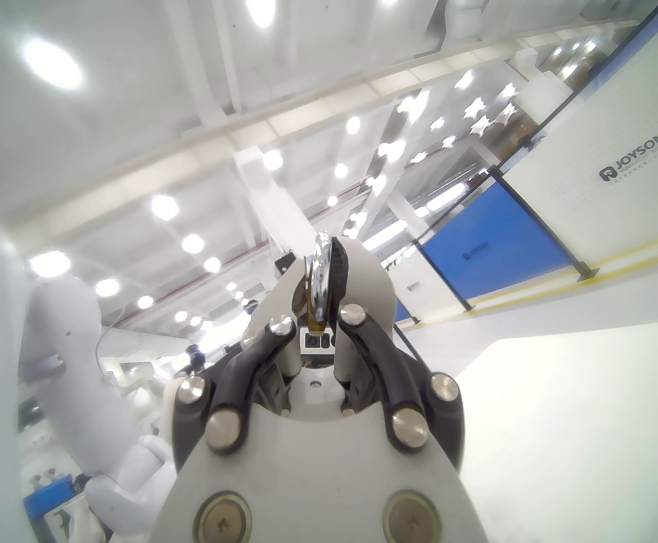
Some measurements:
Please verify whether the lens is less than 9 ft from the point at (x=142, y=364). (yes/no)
No
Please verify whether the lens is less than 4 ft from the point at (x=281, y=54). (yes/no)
No
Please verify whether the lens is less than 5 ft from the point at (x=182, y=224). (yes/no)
No
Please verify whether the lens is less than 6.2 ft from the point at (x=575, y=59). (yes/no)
No
